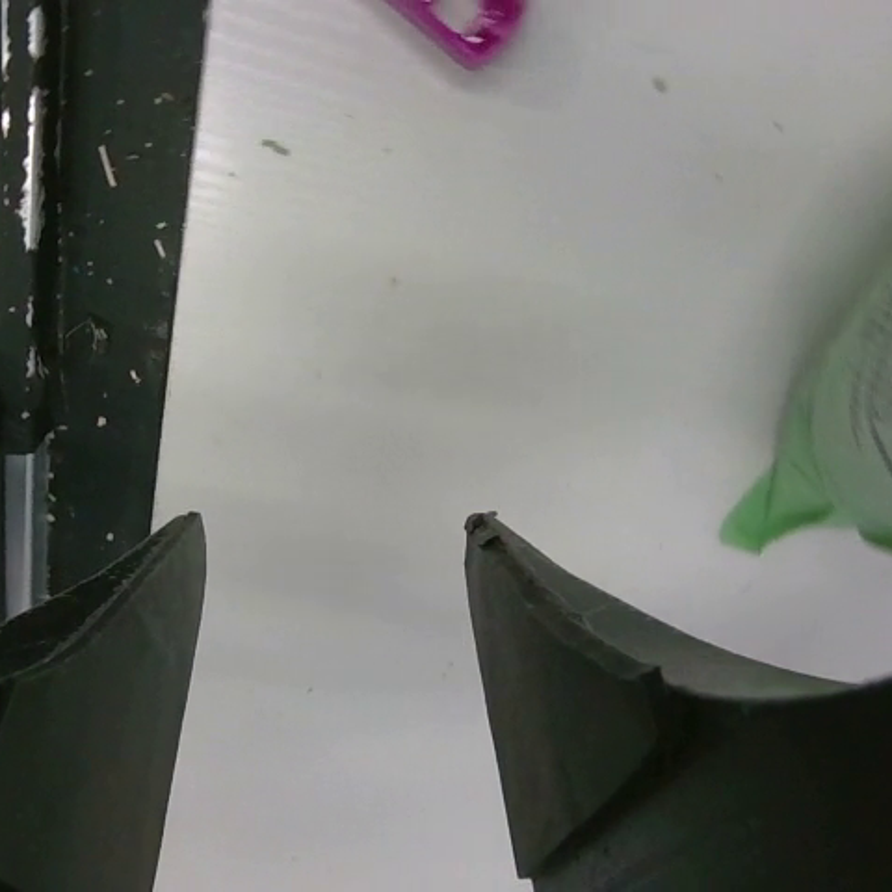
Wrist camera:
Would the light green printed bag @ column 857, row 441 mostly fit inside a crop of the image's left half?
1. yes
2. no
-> 2
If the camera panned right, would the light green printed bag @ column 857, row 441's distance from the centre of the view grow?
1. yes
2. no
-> 2
